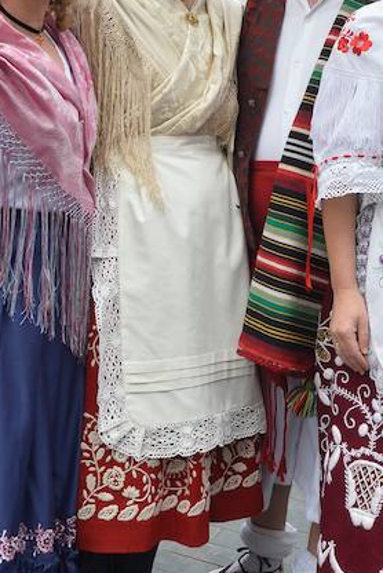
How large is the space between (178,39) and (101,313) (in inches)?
29.3

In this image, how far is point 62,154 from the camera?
2304 millimetres

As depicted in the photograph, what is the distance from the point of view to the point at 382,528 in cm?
229

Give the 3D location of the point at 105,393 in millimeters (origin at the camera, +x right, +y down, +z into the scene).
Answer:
(-213, 262, 2479)

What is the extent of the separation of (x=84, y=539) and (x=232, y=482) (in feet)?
1.51

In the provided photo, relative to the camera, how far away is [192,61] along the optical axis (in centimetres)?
253

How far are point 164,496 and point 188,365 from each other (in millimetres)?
353

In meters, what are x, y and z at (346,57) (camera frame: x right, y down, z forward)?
(0.36, -0.53, 2.23)

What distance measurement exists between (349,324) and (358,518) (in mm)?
451

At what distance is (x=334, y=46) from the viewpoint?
2.39 metres

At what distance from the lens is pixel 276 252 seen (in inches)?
99.5

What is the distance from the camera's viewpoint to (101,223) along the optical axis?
2.47m

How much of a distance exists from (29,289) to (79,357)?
0.24m

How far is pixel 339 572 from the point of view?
2.38 metres

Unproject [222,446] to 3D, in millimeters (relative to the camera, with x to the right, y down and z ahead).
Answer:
(85, 434, 2730)

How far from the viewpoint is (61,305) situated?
2399 mm

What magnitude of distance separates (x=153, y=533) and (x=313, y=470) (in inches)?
20.6

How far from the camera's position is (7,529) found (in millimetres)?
2389
